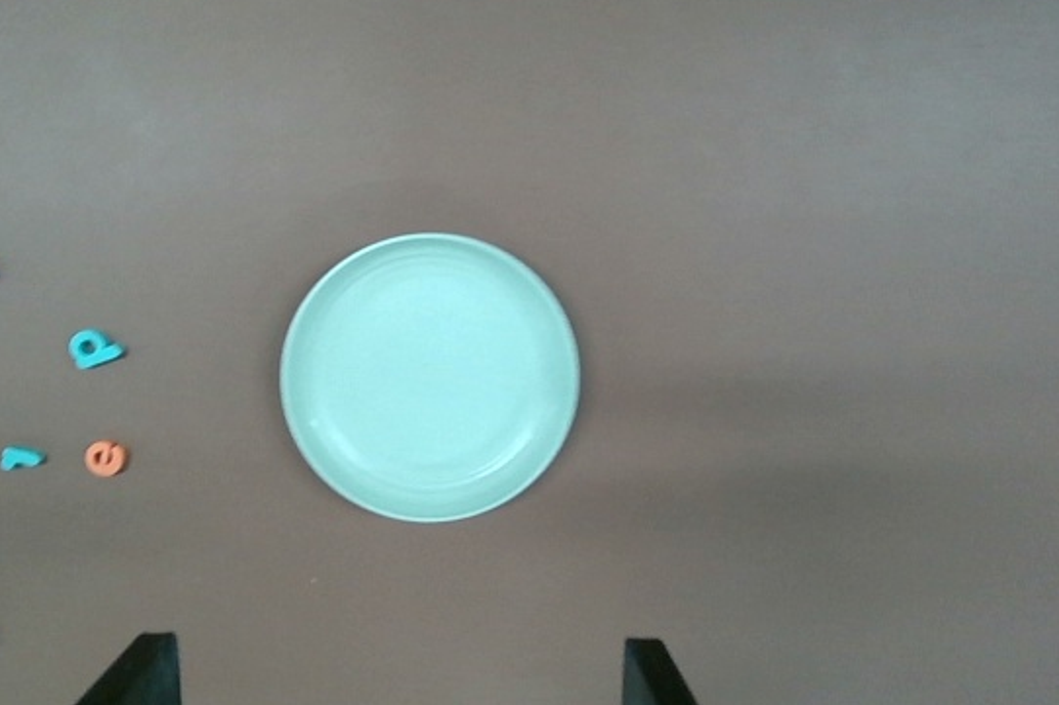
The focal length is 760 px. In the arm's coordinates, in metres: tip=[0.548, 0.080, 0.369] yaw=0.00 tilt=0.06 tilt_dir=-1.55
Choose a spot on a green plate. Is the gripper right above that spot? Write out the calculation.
Green plate: pixel (430, 377)
Spot straight below the gripper: (436, 371)
Offset right in the picture: about -0.004 m
Offset up in the picture: about -0.004 m
Picture right, in the arm's axes = (cos(yaw), sin(yaw)) = (cos(0.00), sin(0.00)) = (1.000, 0.000)
Picture up, in the arm's axes = (-sin(yaw), cos(yaw)) = (0.000, 1.000)
Move = offset right * picture right + offset up * picture up = -0.004 * (1.000, 0.000) + (-0.004) * (0.000, 1.000) = (-0.004, -0.004) m
Target = tip + move = (0.548, 0.080) + (-0.004, -0.004) = (0.544, 0.076) m
Length of the move = sqrt((-0.004)^2 + (-0.004)^2) = 0.006 m
Lined up (within 0.02 m)? 0.006 < 0.02, so yes
